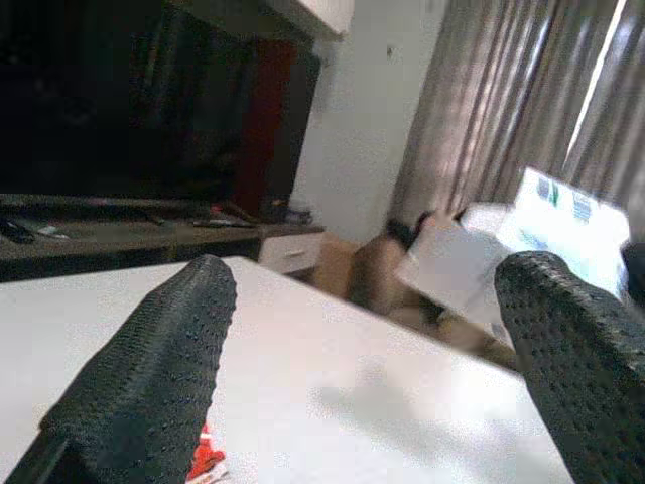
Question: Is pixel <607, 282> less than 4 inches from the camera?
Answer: no

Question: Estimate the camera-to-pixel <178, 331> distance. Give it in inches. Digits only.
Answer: 2.7

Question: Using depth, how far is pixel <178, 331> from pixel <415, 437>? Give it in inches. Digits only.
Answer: 17.1

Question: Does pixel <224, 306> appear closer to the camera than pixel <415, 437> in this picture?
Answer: yes

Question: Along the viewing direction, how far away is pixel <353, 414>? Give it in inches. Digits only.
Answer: 17.8

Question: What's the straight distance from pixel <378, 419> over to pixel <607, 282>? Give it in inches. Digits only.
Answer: 12.5

